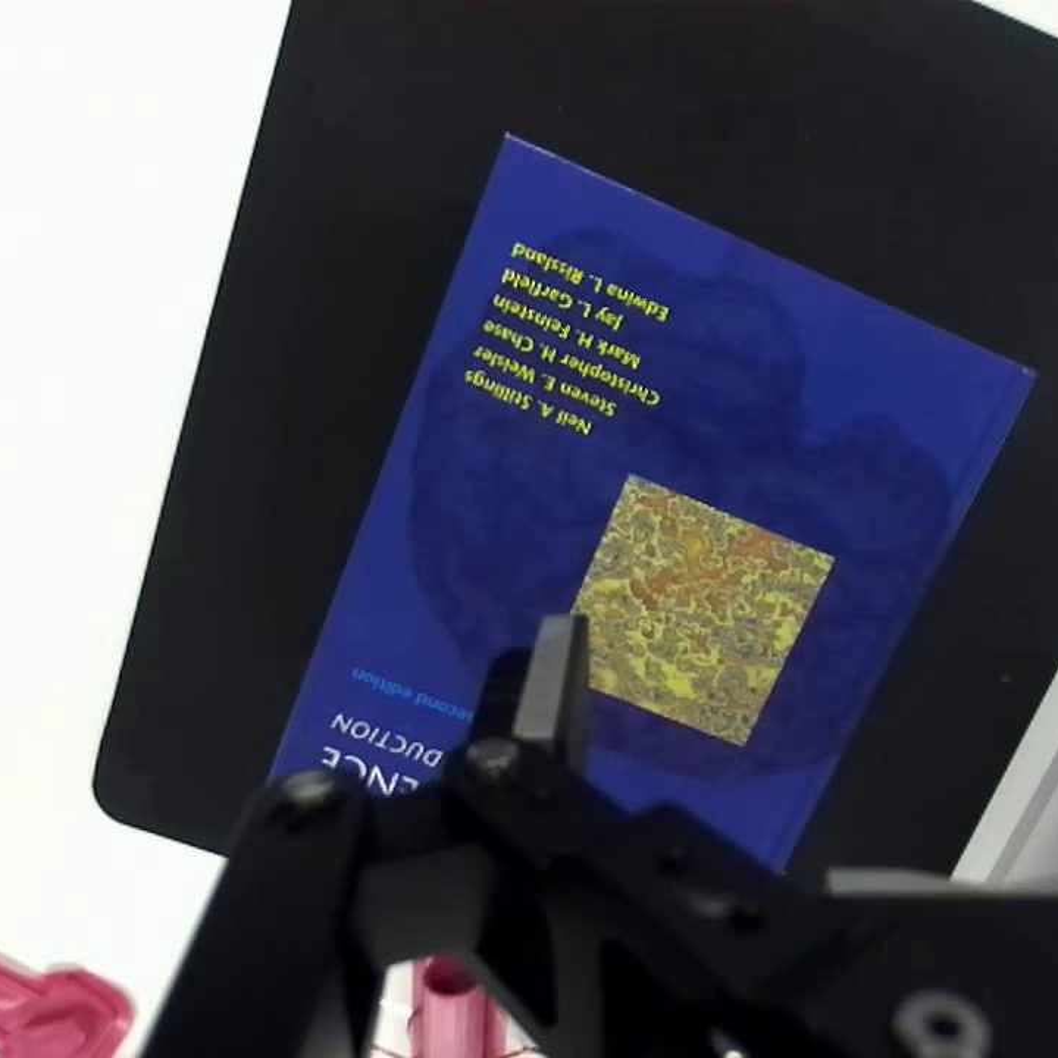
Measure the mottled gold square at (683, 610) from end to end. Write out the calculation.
True size ~ 7.4 cm
Opposite edges: (589, 571), (788, 654)
Size in the image = sqrt((788 - 589)**2 + (654 - 571)**2) = 216 px
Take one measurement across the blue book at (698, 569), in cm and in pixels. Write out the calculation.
True size ~ 18.1 cm
Opposite edges: (389, 454), (895, 643)
Size in the image = sqrt((895 - 389)**2 + (643 - 454)**2) = 540 px
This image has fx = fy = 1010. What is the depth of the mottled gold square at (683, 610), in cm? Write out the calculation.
Depth = focal length * true size / size in the image = 1010 * 7.4 / 216 = 34.6 cm
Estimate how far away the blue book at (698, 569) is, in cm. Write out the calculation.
Depth = focal length * true size / size in the image = 1010 * 18.1 / 540 = 33.9 cm
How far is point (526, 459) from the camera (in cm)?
32.6
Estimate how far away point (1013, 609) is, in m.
0.420
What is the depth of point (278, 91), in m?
0.371
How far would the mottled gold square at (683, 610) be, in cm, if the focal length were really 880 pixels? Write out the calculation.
Depth = focal length * true size / size in the image = 880 * 7.4 / 216 = 30.1 cm
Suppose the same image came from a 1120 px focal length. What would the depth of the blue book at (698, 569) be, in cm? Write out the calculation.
Depth = focal length * true size / size in the image = 1120 * 18.1 / 540 = 37.5 cm
